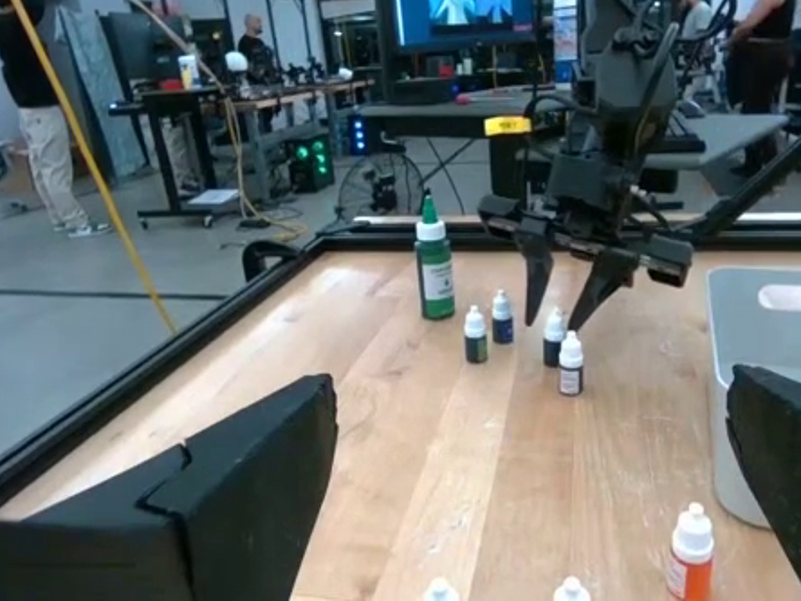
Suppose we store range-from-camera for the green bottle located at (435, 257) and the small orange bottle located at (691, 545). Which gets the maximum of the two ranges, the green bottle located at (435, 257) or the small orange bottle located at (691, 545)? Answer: The green bottle.
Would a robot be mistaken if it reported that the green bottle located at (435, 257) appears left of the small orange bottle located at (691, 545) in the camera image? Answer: No.
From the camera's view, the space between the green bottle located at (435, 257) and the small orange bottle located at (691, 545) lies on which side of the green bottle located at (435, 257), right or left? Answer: Right.
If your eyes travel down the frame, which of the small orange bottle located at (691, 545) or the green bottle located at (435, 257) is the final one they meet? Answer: The small orange bottle.
